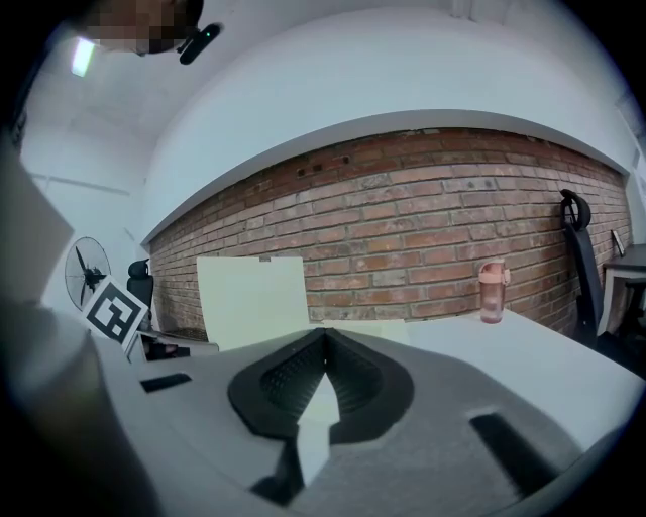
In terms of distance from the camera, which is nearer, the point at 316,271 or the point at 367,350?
the point at 367,350

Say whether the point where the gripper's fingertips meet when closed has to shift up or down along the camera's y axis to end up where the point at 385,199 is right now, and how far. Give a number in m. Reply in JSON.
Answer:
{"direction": "up", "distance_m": 0.243}

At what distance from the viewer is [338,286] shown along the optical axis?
1.765 ft

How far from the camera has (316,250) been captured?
0.568m

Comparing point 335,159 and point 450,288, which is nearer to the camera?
point 450,288

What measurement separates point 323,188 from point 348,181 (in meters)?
0.101

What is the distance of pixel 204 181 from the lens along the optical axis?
623mm

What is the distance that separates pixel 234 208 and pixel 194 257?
510 millimetres

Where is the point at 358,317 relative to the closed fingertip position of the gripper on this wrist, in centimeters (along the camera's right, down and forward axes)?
(12.6, 17.3, 40.4)

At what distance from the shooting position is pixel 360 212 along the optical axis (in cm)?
51.9

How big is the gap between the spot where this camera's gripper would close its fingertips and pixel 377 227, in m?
0.458

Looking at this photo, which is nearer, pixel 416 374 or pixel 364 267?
pixel 416 374

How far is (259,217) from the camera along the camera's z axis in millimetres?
661

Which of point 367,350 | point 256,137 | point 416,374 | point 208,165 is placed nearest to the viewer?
point 416,374

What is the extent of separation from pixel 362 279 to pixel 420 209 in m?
0.310

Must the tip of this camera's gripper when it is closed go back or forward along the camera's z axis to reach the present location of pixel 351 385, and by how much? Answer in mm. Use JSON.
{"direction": "back", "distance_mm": 34}

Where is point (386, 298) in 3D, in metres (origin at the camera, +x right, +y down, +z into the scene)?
(0.206, 0.150, 0.484)

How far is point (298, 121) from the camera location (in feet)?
1.472

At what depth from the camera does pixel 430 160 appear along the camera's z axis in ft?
1.431

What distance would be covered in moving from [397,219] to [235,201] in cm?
77.9

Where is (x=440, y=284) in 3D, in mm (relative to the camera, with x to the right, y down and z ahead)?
(380, 100, 427)

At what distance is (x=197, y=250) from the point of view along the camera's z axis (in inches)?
32.96

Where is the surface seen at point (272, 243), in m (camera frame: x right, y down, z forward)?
(-0.230, -0.044, 0.635)

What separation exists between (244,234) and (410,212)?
0.718 m

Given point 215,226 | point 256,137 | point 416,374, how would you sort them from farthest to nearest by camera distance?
1. point 215,226
2. point 256,137
3. point 416,374

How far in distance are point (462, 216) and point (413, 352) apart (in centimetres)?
56.7

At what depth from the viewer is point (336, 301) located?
1.767 feet
